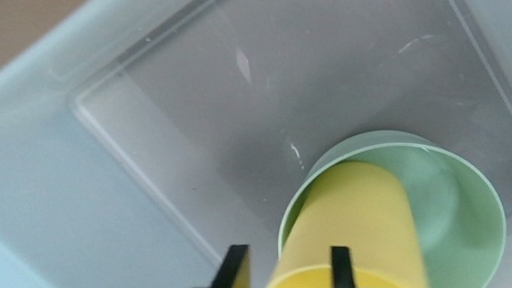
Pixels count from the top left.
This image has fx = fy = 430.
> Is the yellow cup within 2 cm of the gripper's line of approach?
Nope.
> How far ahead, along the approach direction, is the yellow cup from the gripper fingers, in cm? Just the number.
4
